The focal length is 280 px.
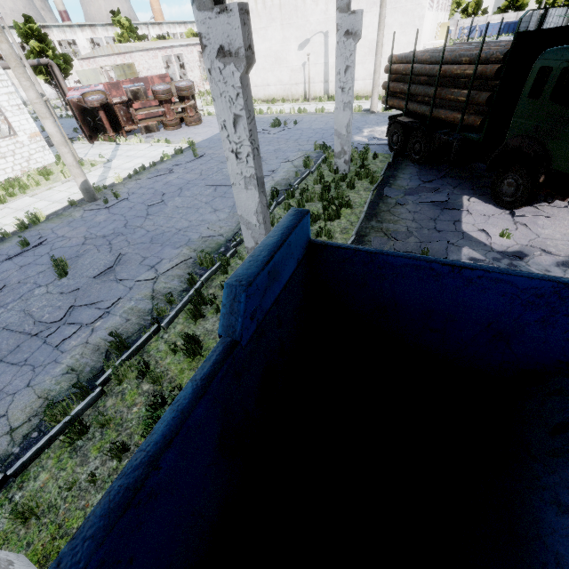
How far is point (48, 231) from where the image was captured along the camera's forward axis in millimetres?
10320

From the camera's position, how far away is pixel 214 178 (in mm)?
12820

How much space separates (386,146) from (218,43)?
11754 millimetres

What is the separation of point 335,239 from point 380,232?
4.33 ft

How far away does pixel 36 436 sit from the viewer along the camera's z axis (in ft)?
15.1

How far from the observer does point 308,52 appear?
899 inches

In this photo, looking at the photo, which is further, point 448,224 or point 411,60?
point 411,60

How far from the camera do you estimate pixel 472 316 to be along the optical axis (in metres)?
2.42

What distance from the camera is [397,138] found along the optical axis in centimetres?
1234

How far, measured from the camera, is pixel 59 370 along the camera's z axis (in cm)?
555

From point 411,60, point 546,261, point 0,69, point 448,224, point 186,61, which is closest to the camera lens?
point 546,261

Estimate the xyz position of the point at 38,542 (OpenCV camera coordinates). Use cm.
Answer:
(-307, 323, 356)

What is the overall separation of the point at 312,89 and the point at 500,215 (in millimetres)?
22832

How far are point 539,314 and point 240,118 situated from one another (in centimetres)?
482

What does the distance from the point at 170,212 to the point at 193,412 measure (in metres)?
10.3

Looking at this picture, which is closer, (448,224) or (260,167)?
(260,167)

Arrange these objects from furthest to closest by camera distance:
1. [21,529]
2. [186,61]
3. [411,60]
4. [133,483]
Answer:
[186,61] → [411,60] → [21,529] → [133,483]

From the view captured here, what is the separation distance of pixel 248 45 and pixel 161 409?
5.82 meters

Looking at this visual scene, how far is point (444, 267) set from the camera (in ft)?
7.38

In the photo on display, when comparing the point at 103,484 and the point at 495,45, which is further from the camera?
the point at 495,45

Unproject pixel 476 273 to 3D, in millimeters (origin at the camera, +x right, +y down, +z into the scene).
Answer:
(1463, -85, 2172)

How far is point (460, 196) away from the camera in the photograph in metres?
9.26

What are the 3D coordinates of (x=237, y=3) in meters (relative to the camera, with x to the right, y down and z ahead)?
(-0.63, -3.78, 3.82)
